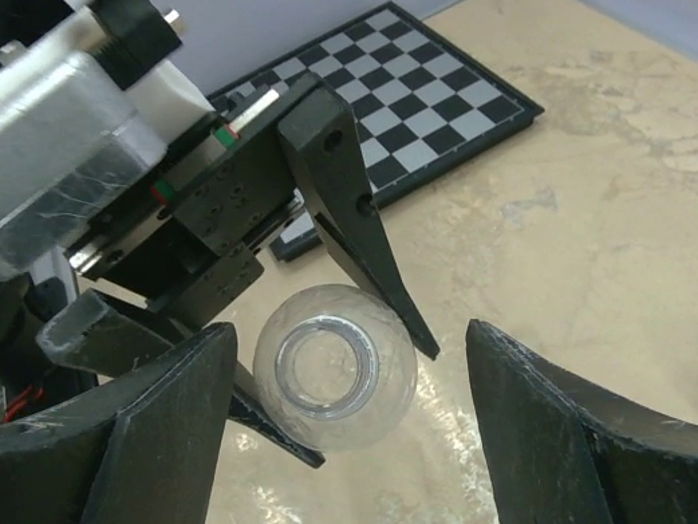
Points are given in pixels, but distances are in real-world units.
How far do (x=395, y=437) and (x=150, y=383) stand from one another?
334 millimetres

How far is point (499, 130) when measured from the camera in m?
0.539

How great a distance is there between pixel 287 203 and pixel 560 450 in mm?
166

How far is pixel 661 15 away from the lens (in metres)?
0.610

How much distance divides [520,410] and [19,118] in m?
0.104

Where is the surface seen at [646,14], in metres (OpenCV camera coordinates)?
(0.355, -0.296, 0.623)

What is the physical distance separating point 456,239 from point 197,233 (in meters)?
0.361

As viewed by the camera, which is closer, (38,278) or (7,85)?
(7,85)

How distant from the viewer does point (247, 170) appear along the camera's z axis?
164 millimetres

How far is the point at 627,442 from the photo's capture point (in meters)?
0.067

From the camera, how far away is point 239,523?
39.0cm

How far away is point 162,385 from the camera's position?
3.73 inches

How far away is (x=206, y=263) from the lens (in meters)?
0.195

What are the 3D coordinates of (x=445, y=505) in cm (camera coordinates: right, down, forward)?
(6.8, 17.2, 36.6)

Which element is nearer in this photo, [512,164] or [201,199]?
[201,199]

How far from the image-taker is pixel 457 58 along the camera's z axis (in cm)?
62.3

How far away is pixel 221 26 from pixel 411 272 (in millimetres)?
414

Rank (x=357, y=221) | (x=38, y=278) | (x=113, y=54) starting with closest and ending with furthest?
(x=113, y=54)
(x=357, y=221)
(x=38, y=278)

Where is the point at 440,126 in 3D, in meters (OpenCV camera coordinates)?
(0.097, -0.143, 0.560)

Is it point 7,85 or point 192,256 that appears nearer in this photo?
point 7,85

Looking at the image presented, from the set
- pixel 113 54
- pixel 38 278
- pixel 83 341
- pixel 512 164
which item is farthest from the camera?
pixel 38 278

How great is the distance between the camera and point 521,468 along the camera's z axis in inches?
3.93

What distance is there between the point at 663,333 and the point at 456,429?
178 millimetres
